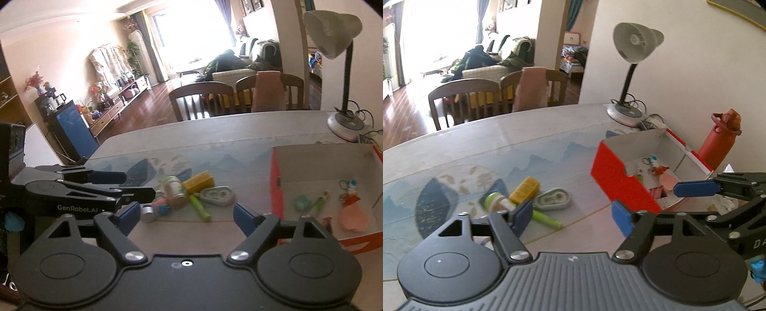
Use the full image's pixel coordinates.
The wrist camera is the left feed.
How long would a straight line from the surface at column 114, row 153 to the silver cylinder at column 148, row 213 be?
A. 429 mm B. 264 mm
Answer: A. 429 mm
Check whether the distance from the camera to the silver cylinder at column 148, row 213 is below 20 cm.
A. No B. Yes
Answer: A. No
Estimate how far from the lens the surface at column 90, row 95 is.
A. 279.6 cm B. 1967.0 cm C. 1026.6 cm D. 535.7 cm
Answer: A. 279.6 cm
